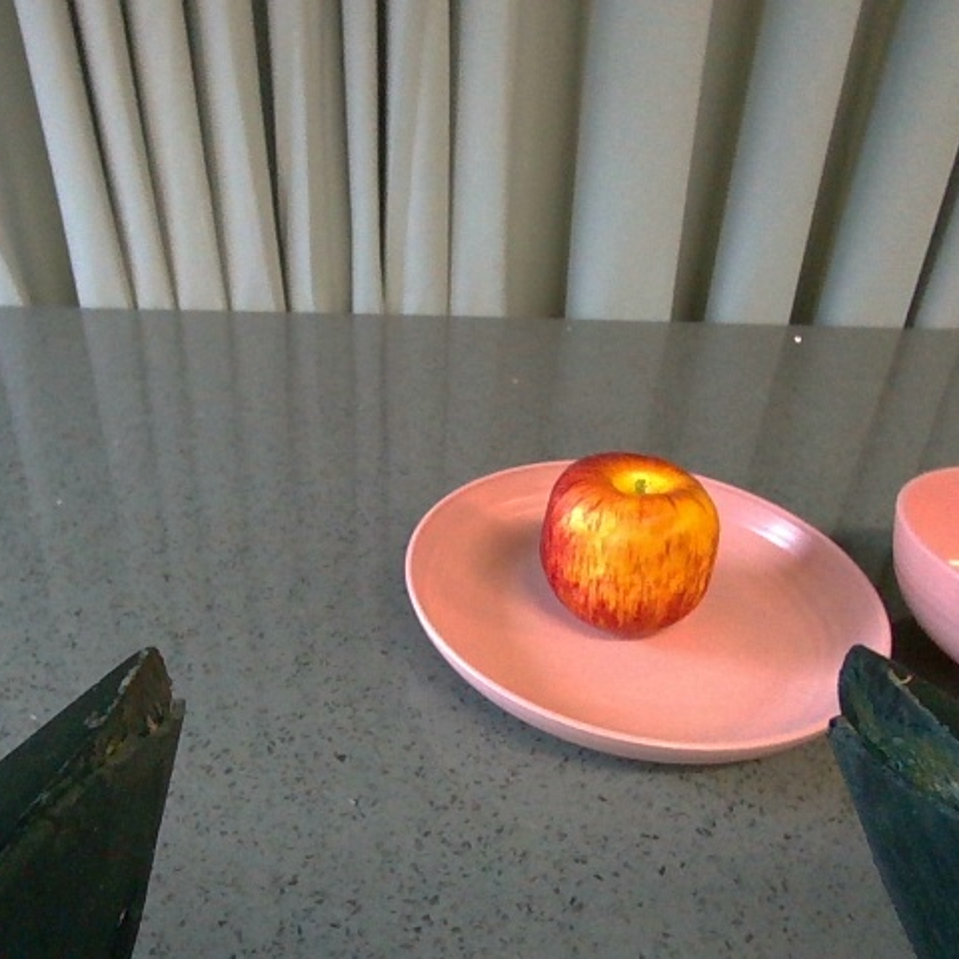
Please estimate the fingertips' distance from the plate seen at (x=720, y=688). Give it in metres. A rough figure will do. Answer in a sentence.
From the fingertips, the distance to the plate seen at (x=720, y=688) comes to 0.24 m.
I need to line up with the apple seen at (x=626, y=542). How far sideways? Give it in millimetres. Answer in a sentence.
In the left-right direction, the apple seen at (x=626, y=542) is displaced from the claw by 70 mm to the right.
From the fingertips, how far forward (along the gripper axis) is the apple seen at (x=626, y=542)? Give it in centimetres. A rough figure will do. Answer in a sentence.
Along the tool axis, the apple seen at (x=626, y=542) sits beyond the tool tip by 17 cm.
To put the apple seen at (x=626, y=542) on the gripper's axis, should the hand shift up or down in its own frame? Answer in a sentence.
In the gripper's own frame, the vertical direction toward the apple seen at (x=626, y=542) is down.
